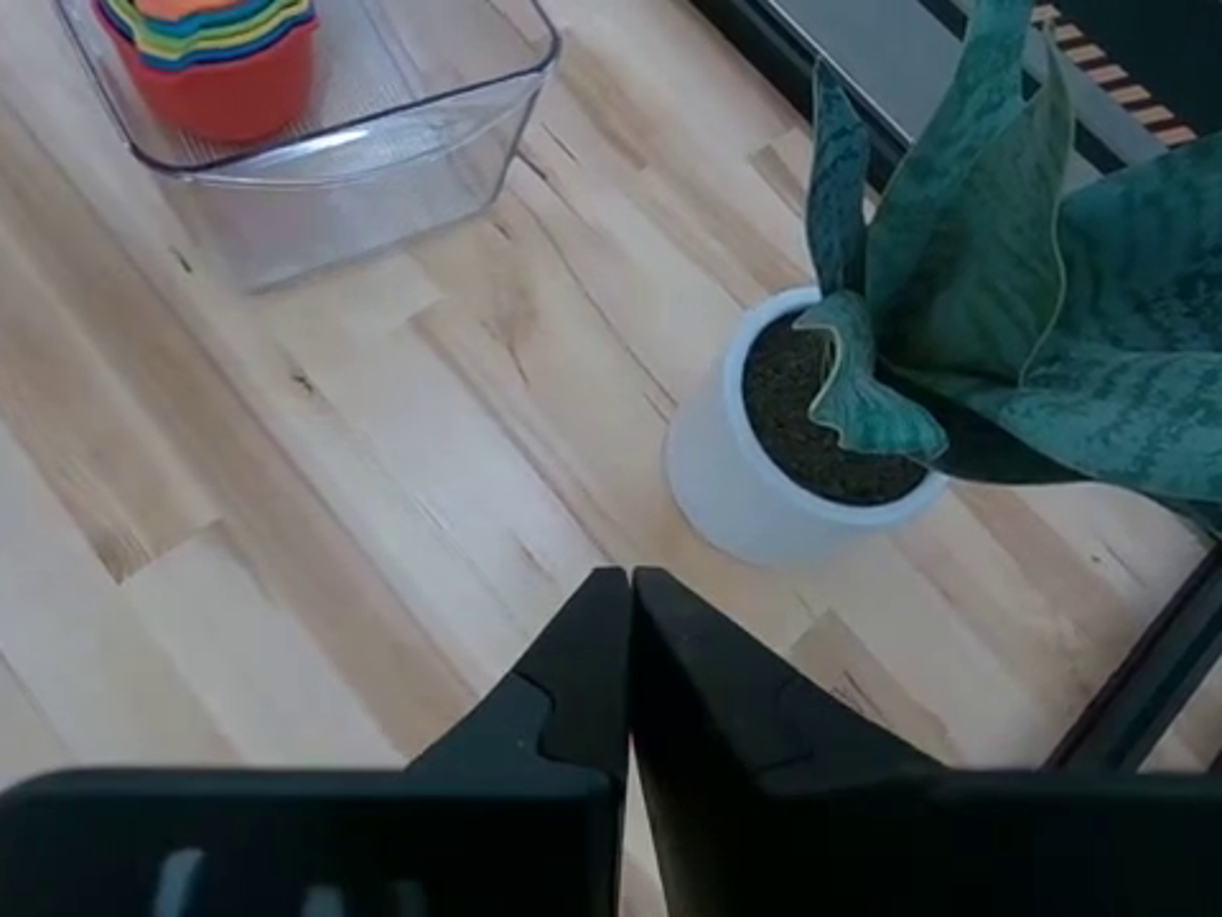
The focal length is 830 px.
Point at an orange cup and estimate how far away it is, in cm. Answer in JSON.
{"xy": [235, 100], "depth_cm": 35.5}
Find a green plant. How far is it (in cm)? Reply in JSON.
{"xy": [1045, 319], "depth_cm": 18.8}
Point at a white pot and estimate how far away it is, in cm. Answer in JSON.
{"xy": [757, 513], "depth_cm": 31.1}
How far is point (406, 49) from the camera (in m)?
0.419
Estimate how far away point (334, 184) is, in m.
0.385
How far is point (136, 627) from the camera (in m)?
0.307
